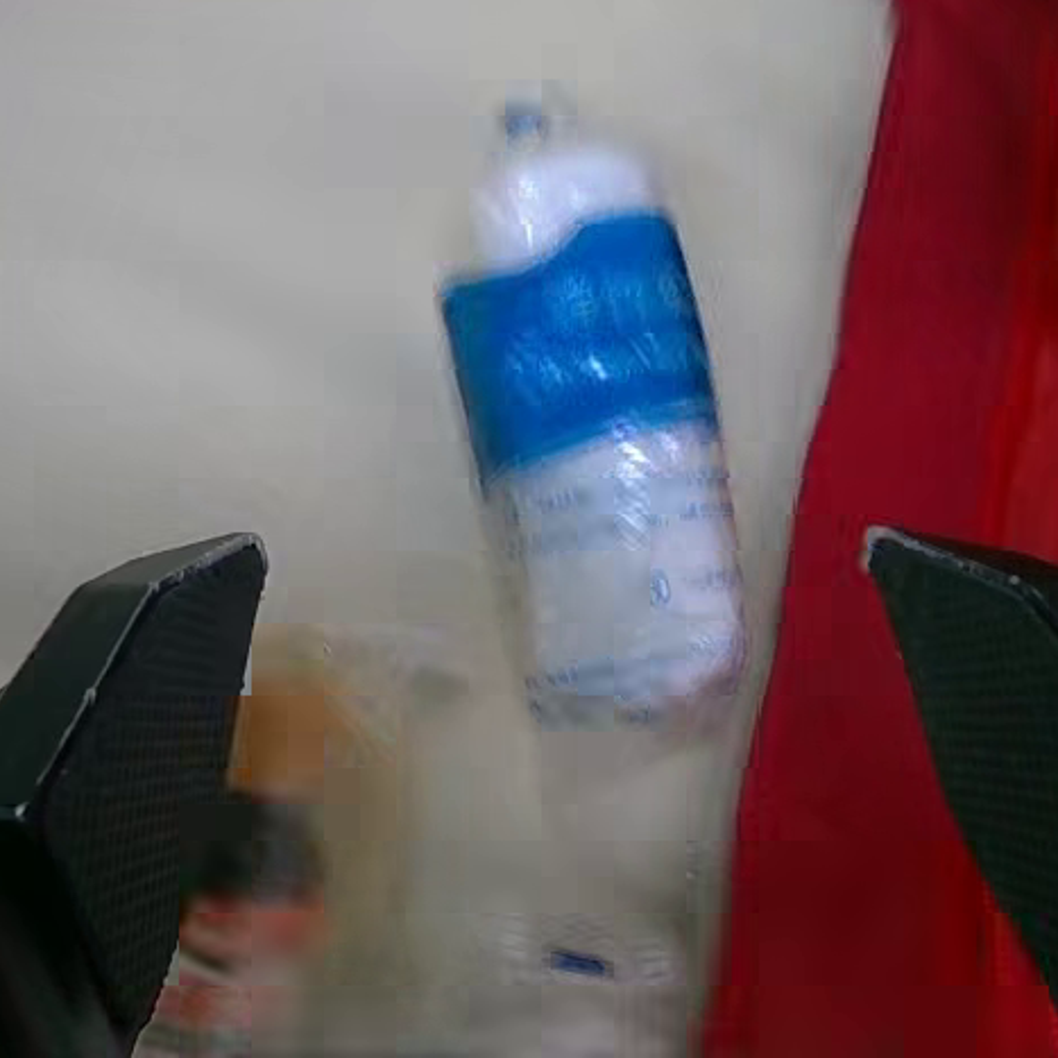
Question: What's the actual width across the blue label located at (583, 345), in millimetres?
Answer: 38 millimetres

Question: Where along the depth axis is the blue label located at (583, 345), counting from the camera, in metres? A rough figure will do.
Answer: 0.13 metres

